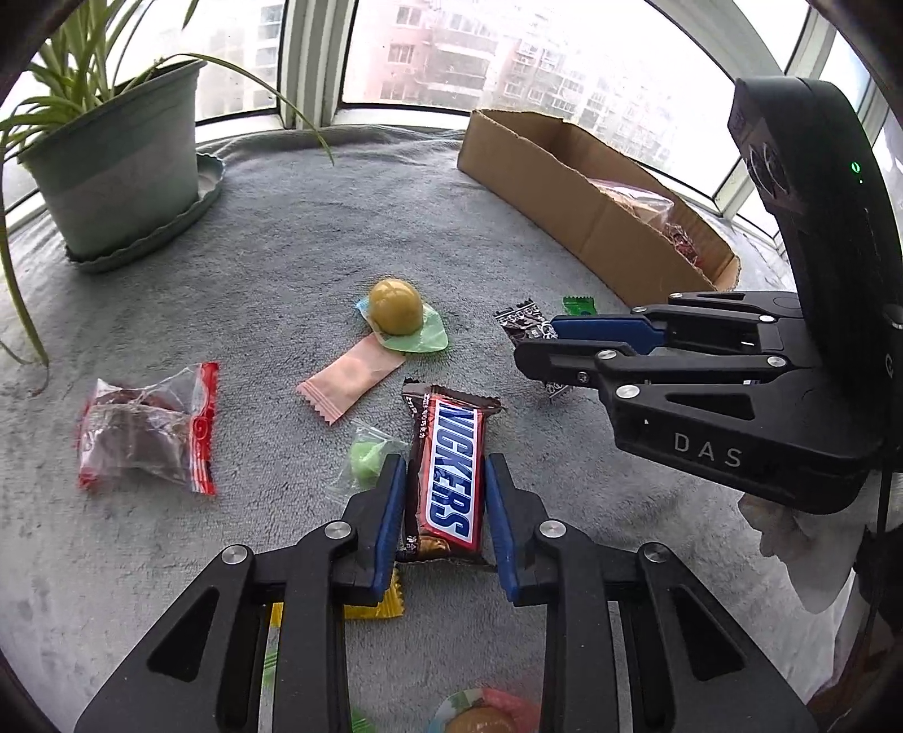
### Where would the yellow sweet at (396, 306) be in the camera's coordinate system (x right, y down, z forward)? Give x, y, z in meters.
(-0.023, -0.032, 0.159)

